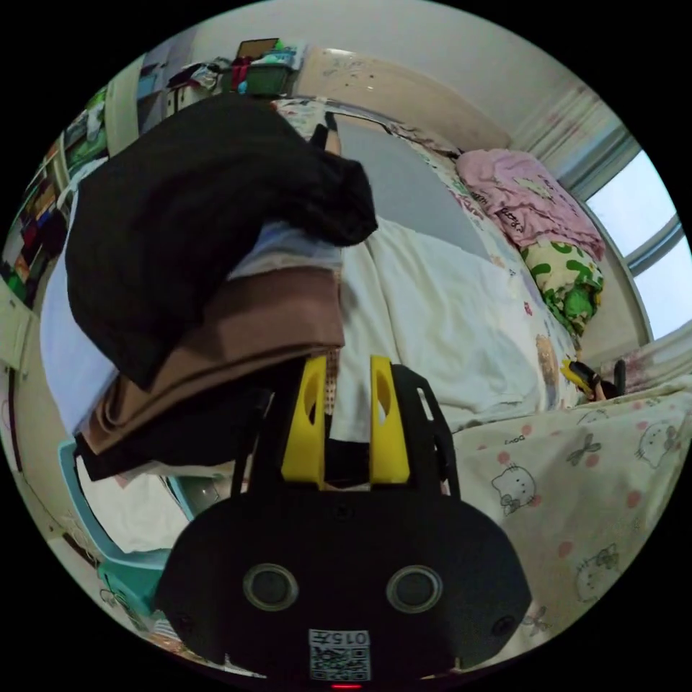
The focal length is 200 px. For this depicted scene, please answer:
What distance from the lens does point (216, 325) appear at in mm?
125

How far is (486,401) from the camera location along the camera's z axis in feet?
1.114

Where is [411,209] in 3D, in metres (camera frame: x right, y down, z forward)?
(0.177, -0.400, 0.466)

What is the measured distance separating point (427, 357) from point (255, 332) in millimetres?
274

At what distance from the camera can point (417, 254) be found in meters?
0.391

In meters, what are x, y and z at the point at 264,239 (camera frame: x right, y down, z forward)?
(-0.056, -0.076, 0.117)

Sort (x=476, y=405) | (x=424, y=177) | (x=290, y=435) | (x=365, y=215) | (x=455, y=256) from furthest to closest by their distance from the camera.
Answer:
(x=424, y=177) → (x=455, y=256) → (x=476, y=405) → (x=365, y=215) → (x=290, y=435)

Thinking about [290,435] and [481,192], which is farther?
[481,192]

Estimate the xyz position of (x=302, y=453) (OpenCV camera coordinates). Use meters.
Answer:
(-0.016, 0.036, 0.067)

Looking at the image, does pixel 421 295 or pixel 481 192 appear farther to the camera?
pixel 481 192

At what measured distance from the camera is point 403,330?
1.062 ft

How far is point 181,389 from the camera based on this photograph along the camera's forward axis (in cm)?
11.3

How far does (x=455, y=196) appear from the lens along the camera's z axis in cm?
69.3

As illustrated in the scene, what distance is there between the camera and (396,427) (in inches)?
3.01

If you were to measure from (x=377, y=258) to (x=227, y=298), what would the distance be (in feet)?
0.990

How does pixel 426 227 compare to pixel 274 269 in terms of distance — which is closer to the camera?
pixel 274 269

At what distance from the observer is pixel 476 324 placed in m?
0.378

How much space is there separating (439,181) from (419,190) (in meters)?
0.329

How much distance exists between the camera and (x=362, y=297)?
322mm

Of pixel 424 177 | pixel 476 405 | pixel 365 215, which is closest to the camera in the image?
pixel 365 215

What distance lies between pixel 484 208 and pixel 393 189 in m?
0.728

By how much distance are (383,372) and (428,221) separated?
570mm

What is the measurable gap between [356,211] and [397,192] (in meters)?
0.469
